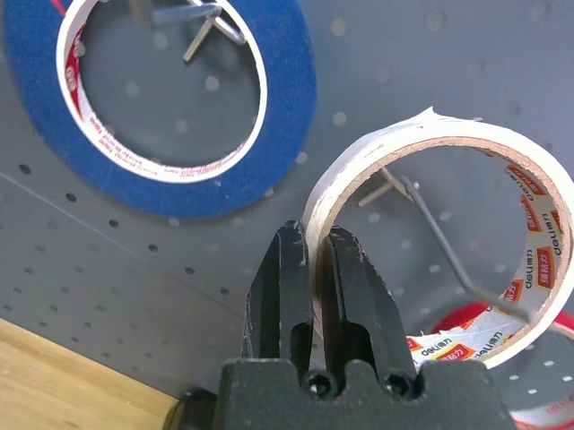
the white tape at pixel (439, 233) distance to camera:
189 millimetres
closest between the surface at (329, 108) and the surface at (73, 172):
The surface at (329, 108)
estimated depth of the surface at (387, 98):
152 millimetres
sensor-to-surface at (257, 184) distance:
170 millimetres
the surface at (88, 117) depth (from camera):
154 millimetres
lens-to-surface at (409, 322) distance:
226 millimetres
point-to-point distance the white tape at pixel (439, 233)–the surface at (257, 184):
100 millimetres
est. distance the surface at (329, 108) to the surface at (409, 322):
148 millimetres
